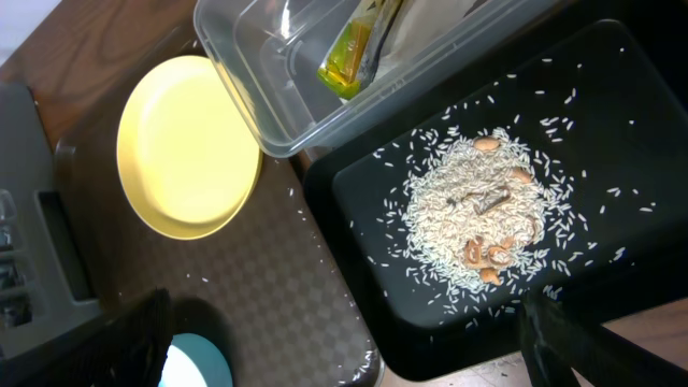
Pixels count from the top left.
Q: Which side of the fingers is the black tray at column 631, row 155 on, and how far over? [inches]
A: Around 7.8 inches to the right.
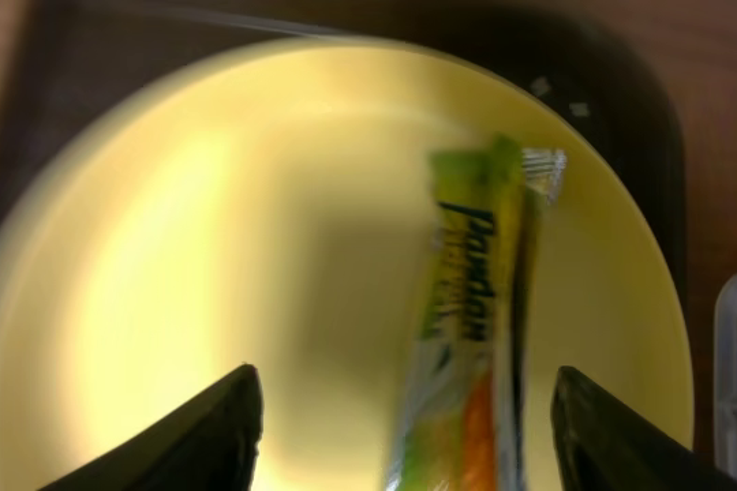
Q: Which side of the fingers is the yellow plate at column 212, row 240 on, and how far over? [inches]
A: Around 2.2 inches to the left.
